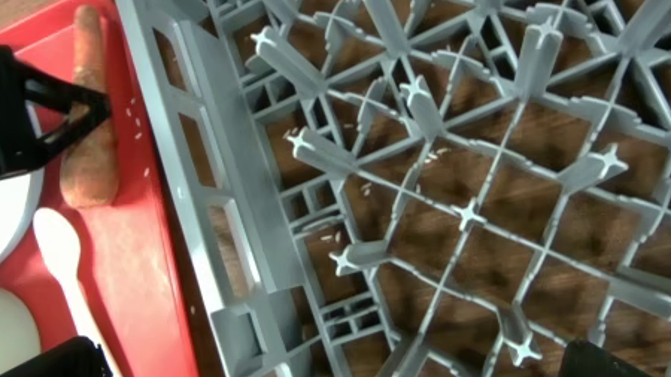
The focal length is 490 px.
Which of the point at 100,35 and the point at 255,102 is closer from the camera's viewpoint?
the point at 255,102

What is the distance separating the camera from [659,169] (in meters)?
0.239

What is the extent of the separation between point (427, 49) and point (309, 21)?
72 mm

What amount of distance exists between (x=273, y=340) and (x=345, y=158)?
95 mm

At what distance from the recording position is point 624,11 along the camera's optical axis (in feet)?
0.814

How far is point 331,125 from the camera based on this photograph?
280 millimetres

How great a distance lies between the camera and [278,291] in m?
0.252

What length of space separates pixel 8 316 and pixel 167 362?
0.388ft

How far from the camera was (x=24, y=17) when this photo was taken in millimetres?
363

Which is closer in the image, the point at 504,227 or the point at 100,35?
the point at 504,227

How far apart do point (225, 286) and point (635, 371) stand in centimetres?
16.1

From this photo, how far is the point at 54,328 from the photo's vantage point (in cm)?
34.5

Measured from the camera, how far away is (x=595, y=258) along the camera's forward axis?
0.250 m

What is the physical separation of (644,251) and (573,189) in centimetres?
5.8

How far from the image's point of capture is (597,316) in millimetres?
240

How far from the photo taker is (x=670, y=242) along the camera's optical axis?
0.788 feet

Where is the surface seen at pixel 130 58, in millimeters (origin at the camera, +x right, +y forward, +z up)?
(-147, 343, 93)

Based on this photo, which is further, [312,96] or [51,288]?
[51,288]

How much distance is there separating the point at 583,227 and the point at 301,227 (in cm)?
15.2

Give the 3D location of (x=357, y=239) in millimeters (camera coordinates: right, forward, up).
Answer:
(12, 269, -28)

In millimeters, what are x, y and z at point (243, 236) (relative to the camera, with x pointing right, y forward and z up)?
(-45, 236, -23)

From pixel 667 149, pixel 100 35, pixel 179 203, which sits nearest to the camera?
pixel 179 203

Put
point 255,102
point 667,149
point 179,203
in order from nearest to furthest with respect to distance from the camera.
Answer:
1. point 179,203
2. point 667,149
3. point 255,102
